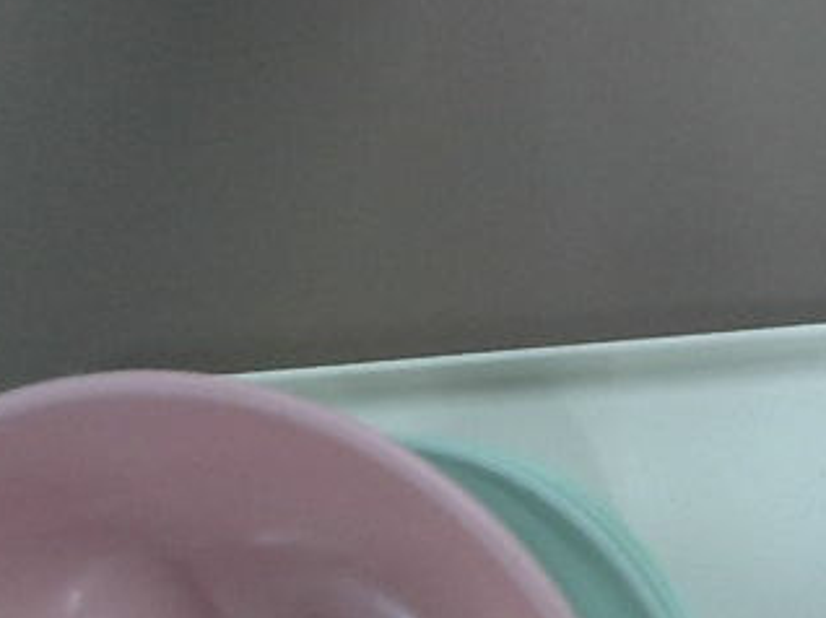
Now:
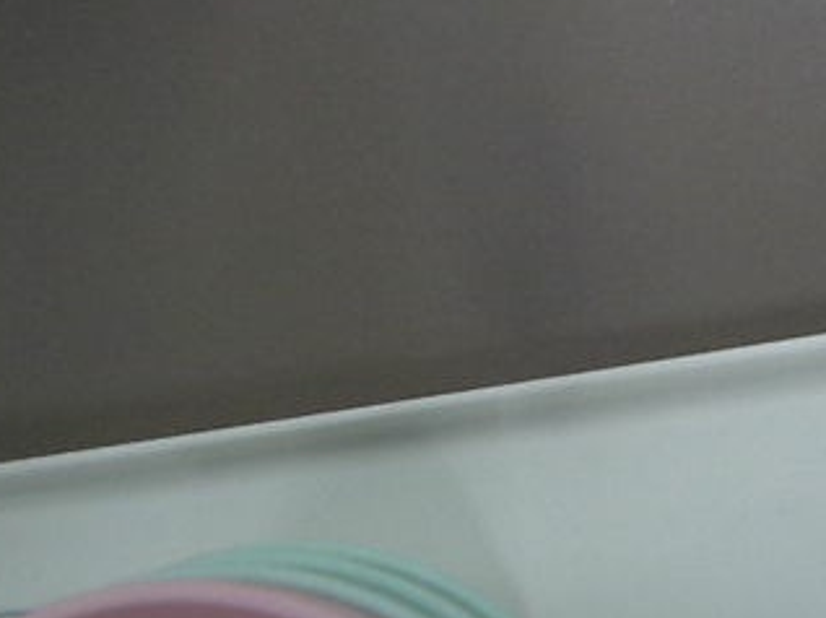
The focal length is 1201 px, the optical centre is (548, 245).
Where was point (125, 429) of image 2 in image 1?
[290, 360]
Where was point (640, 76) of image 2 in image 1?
[755, 86]
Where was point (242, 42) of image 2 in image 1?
[414, 41]
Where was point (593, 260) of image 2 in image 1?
[703, 242]
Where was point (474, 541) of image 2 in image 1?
[582, 477]
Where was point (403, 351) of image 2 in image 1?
[532, 310]
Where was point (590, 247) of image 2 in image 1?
[702, 231]
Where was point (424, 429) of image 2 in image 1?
[546, 377]
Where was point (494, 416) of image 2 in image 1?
[608, 370]
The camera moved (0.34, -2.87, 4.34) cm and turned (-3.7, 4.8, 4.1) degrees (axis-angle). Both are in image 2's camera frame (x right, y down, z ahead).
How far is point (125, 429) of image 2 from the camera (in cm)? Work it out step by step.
Match in image 1: (290, 360)
Lens distortion: small
With the camera's turn undone = (290, 360) rotated by (3.7, -4.8, -4.1) degrees = (190, 306)
Disparity in y = 306 - 429 = -123 px
Pixels from centre = 306 - 245 = 61 px
Depth = (focal length · move down - pixels from centre · move ahead) / disparity = (1201 · (-2.87) - 61 · 4.34) / (-123) = (-3446.87 - 264.74) / (-123) = -3711.61 / (-123) = 30.2 cm
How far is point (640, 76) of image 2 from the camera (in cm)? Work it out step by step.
Match in image 1: (755, 86)
Lens distortion: small
With the camera's turn undone = (755, 86) rotated by (3.7, -4.8, -4.1) degrees = (640, -2)
Disparity in y = -2 - 76 = -78 px
Pixels from centre = -2 - 245 = -247 px
Depth = (focal length · move down - pixels from centre · move ahead) / disparity = (1201 · (-2.87) - (-247) · 4.34) / (-78) = (-3446.87 - (-1071.98)) / (-78) = -2374.89 / (-78) = 30.4 cm
